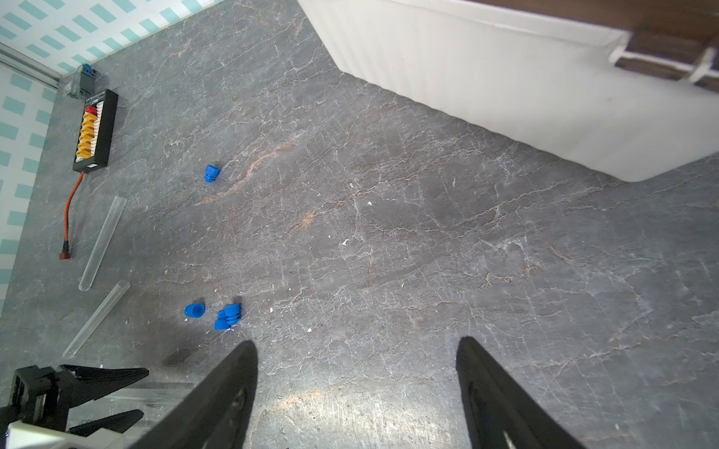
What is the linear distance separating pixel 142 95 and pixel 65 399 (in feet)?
1.49

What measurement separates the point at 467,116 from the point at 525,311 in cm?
16.7

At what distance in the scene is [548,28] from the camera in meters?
0.12

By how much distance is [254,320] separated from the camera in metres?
0.29

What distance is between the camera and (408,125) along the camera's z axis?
275 mm

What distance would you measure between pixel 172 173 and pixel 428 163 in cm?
38.7

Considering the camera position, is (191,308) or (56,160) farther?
(56,160)

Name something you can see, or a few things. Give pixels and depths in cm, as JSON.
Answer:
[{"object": "charging board", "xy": [93, 131], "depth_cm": 47.0}]

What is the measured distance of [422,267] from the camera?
24.2 cm

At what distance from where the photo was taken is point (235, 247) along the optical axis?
1.064 ft

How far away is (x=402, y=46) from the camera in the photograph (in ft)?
0.65

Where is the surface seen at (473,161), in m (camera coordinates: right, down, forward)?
(0.116, -0.051, 0.245)

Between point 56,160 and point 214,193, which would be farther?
point 56,160

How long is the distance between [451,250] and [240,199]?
0.884ft

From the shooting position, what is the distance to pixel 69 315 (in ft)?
1.37

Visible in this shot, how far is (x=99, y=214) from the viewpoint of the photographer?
1.452ft

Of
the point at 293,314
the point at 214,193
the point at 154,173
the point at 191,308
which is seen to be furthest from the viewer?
the point at 154,173

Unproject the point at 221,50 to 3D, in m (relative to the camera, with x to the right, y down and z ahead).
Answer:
(-0.217, -0.256, 0.413)
